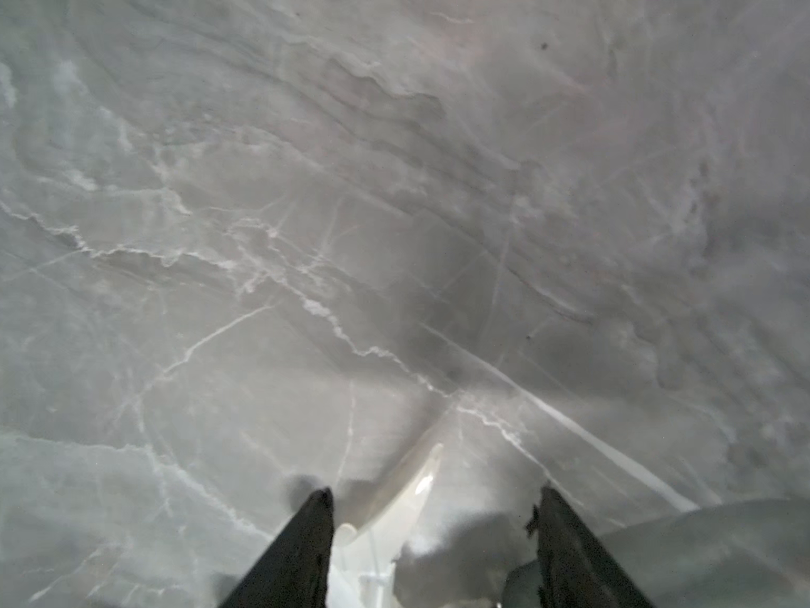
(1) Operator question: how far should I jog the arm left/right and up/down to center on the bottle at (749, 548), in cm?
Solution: 11.5 right, then 4.0 down
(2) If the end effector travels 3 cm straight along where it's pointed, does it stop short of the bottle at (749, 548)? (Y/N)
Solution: N
